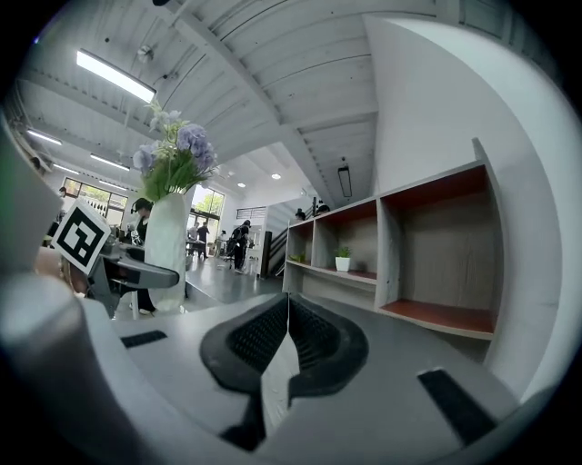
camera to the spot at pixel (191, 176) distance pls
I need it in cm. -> 17.8 cm
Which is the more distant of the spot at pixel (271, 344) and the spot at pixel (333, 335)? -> The spot at pixel (271, 344)
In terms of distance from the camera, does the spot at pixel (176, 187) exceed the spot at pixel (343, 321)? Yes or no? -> Yes
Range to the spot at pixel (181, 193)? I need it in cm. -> 18.3 cm
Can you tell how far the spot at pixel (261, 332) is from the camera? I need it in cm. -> 7.2 cm
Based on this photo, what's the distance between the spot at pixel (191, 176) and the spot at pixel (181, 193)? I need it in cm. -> 3.4 cm
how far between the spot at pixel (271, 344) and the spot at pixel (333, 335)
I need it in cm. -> 5.0 cm
